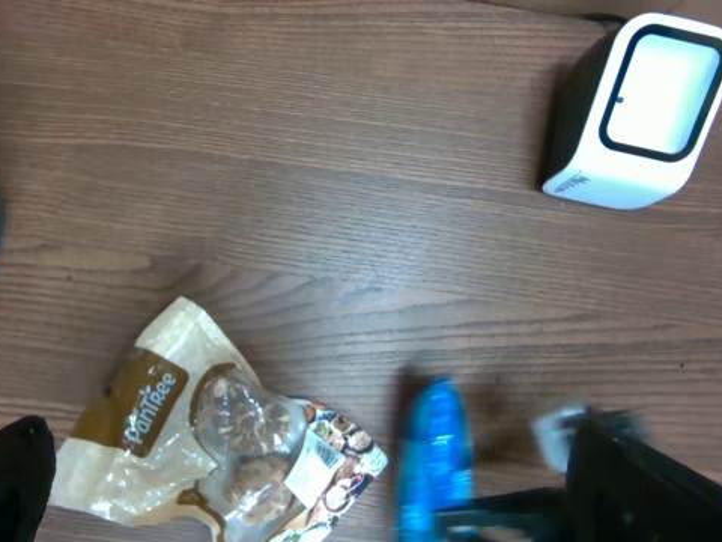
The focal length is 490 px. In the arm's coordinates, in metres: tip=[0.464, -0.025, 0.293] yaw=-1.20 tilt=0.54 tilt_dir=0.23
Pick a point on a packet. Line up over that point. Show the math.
Packet: pixel (190, 444)
Spot straight below the gripper: (272, 342)
Error right in the image ≈ -0.058 m
Error up in the image ≈ -0.070 m
Image right, in the arm's axes = (cos(yaw), sin(yaw)) = (cos(-1.20), sin(-1.20)) = (0.362, -0.932)
Image up, in the arm's axes = (-sin(yaw), cos(yaw)) = (0.932, 0.362)
Move = error right * image right + error up * image up = -0.058 * (0.362, -0.932) + (-0.070) * (0.932, 0.362) = (-0.086, 0.029) m
New position = tip + move = (0.464, -0.025) + (-0.086, 0.029) = (0.378, 0.004) m
Length of the move = sqrt((-0.086)^2 + 0.029^2) = 0.091 m
Already lined up (within 0.02 m)? 0.091 >= 0.02, so no
